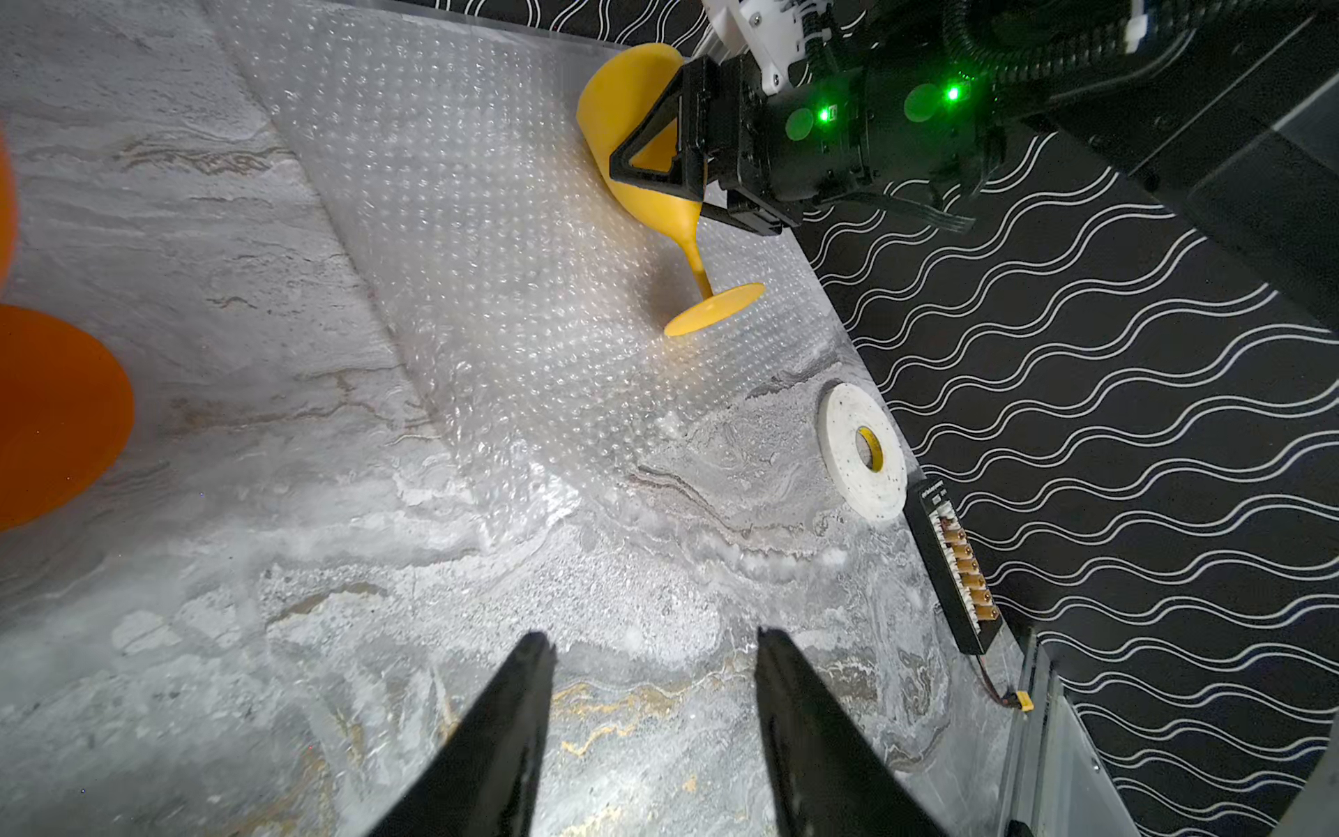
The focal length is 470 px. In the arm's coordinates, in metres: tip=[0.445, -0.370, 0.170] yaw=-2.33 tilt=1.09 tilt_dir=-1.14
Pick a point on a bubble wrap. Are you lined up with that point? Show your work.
Bubble wrap: at (527, 289)
Where the gripper would land if it went straight down: (459, 669)
Gap right in the image ≈ -0.001 m
Gap up in the image ≈ 0.192 m
Image right, in the arm's axes = (cos(yaw), sin(yaw)) = (cos(-2.33), sin(-2.33)) = (-0.688, -0.725)
Image up, in the arm's axes = (-sin(yaw), cos(yaw)) = (0.725, -0.688)
Move = gap right × image right + gap up × image up = -0.001 × (-0.688, -0.725) + 0.192 × (0.725, -0.688) = (0.140, -0.131) m
New position = tip + move = (0.445, -0.370) + (0.140, -0.131) = (0.585, -0.501) m
Length of the move = √(0.140² + (-0.131)²) = 0.192 m
Lined up (within 0.02 m)? 0.192 ≥ 0.02, so no
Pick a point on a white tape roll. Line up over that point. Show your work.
White tape roll: at (858, 437)
Where the gripper would land if it went straight down: (459, 669)
Gap right in the image ≈ 0.340 m
Gap up in the image ≈ 0.190 m
Image right, in the arm's axes = (cos(yaw), sin(yaw)) = (cos(-2.33), sin(-2.33)) = (-0.688, -0.725)
Image up, in the arm's axes = (-sin(yaw), cos(yaw)) = (0.725, -0.688)
Move = gap right × image right + gap up × image up = 0.340 × (-0.688, -0.725) + 0.190 × (0.725, -0.688) = (-0.096, -0.377) m
New position = tip + move = (0.445, -0.370) + (-0.096, -0.377) = (0.349, -0.747) m
Length of the move = √((-0.096)² + (-0.377)²) = 0.389 m
Lined up to begin with (within 0.02 m)? 0.389 ≥ 0.02, so no
